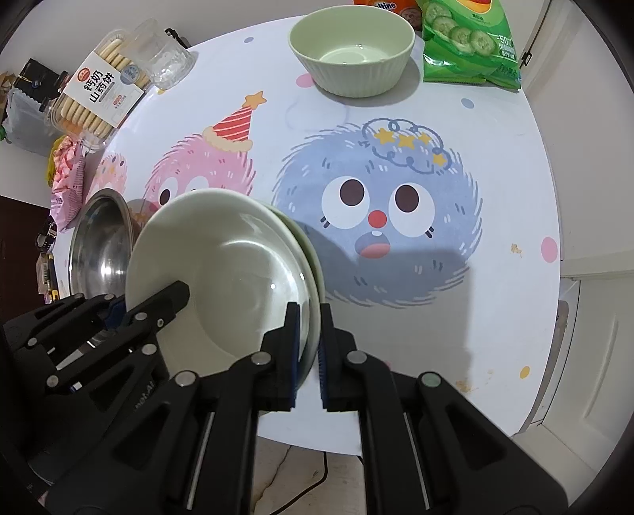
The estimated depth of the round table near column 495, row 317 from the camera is 6 in.
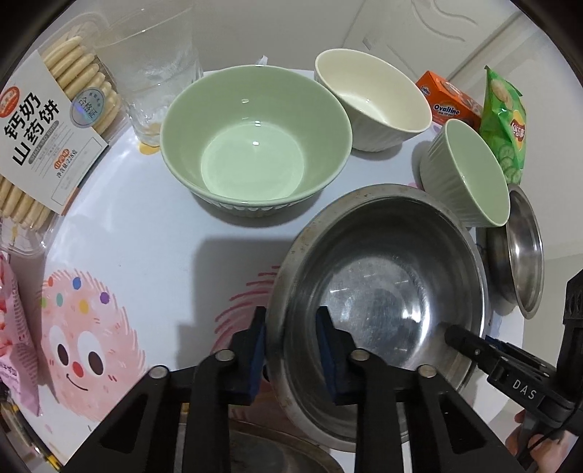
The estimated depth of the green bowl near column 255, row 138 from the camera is 7 in.
